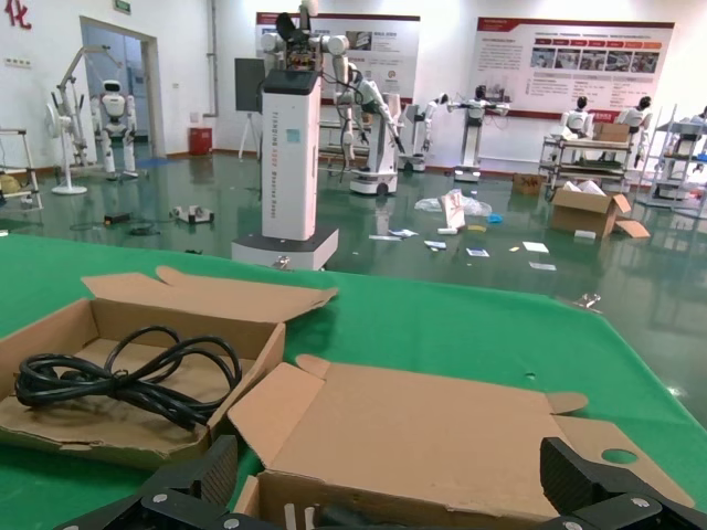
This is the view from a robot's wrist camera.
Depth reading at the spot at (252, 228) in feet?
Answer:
about 13 feet
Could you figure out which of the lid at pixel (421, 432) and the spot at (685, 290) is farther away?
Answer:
the spot at (685, 290)
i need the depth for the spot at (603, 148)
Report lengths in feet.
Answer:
about 17 feet
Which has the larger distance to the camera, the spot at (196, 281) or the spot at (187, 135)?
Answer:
the spot at (187, 135)
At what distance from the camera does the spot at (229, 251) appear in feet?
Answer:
about 11 feet
